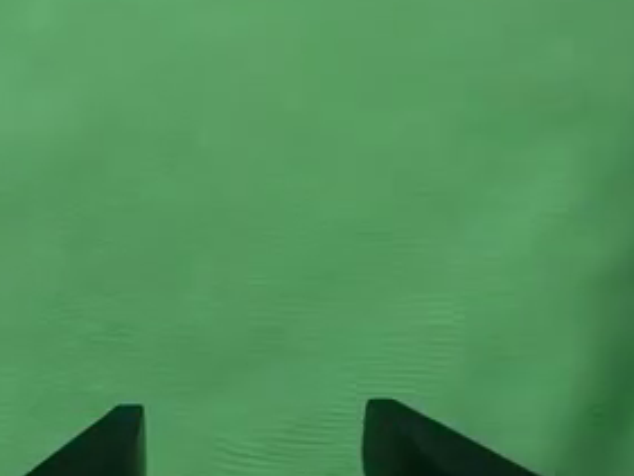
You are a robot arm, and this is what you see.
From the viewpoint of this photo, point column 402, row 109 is 17.4 cm away.
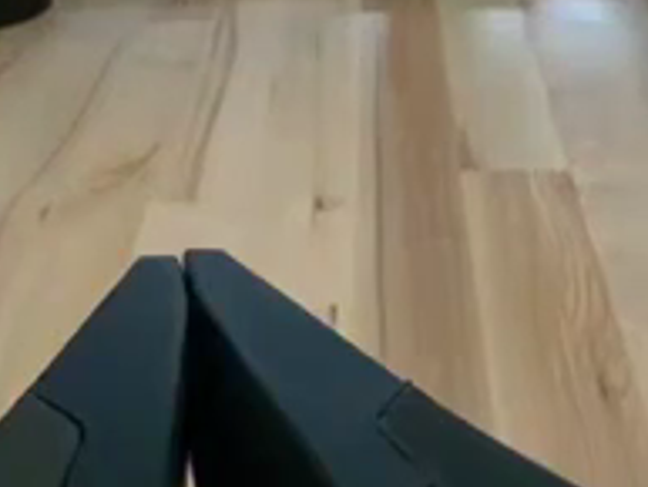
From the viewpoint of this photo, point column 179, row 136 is 52.8 cm away.
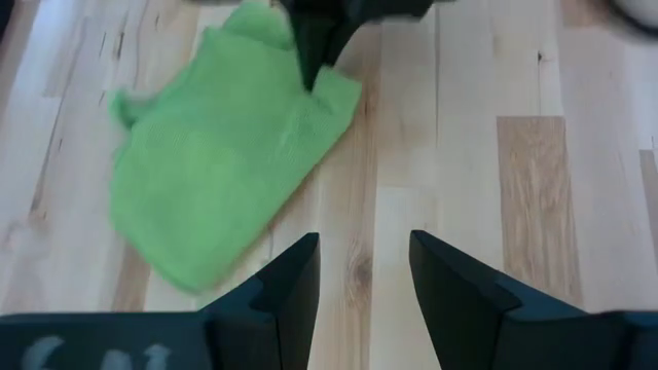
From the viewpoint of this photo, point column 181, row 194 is 25.1 cm away.
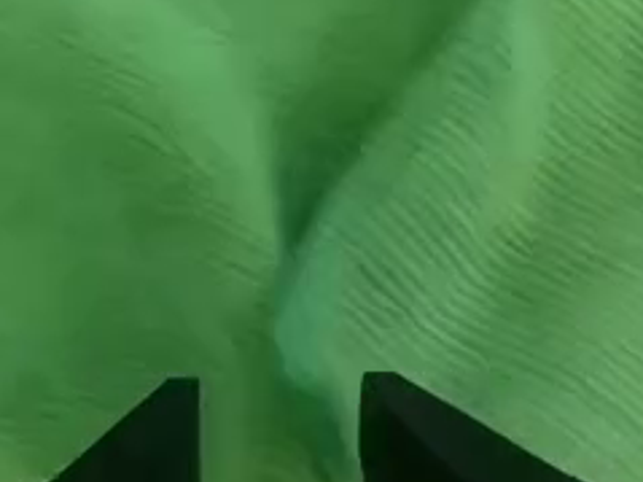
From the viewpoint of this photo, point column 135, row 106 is 12.0 cm away.
